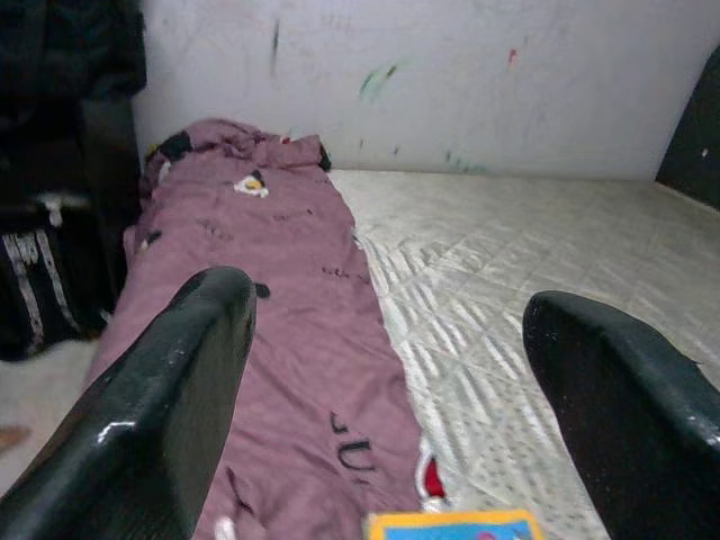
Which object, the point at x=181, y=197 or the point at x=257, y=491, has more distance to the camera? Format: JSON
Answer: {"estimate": "point at x=181, y=197"}
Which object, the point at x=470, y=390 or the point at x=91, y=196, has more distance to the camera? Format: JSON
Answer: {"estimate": "point at x=91, y=196"}
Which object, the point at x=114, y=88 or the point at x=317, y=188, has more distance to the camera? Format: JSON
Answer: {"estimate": "point at x=317, y=188"}
